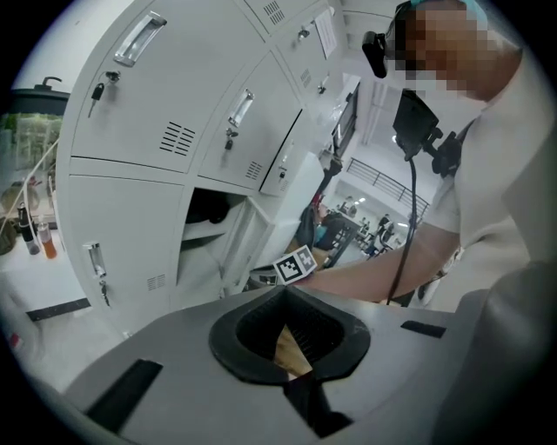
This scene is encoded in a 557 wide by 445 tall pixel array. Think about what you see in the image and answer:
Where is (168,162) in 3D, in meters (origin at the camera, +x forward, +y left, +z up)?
(0.223, 0.253, 0.135)

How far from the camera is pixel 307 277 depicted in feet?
1.028

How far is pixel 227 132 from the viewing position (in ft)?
0.993

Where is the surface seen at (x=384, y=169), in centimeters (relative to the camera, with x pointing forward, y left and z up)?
(465.8, -442.1, 234.4)

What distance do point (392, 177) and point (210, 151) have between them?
264.32 inches

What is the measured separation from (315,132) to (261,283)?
0.836 m

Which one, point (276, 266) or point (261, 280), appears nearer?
point (276, 266)

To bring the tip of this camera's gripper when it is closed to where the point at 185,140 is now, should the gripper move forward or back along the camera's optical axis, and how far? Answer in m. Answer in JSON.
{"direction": "forward", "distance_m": 0.120}

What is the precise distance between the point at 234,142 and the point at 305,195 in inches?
31.05

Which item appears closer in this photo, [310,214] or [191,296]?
[191,296]

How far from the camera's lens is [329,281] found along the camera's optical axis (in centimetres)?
28.9

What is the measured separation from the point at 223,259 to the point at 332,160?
174.0 centimetres

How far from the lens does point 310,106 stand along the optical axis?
1.659ft

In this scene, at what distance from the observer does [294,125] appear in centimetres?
50.5

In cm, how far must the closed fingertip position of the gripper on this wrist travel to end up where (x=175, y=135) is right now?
35.0

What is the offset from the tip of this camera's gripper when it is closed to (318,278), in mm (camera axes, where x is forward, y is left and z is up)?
(194, -82, -84)

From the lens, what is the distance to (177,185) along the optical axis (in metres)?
0.273

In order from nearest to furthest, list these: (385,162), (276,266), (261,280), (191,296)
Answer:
(276,266)
(261,280)
(191,296)
(385,162)

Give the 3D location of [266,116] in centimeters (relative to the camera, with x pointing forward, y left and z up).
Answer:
(36.9, 5.2, 35.9)

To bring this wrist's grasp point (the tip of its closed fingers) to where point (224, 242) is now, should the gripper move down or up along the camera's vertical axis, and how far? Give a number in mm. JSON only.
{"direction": "down", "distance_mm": 53}

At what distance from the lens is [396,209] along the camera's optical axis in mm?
4648

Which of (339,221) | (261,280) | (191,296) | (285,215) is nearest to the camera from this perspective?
(261,280)

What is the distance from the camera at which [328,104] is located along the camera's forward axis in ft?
2.023

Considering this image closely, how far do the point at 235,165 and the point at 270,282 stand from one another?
37.7 centimetres

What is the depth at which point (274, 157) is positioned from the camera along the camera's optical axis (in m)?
0.538

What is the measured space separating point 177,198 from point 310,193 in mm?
997

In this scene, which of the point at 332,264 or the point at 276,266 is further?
the point at 332,264
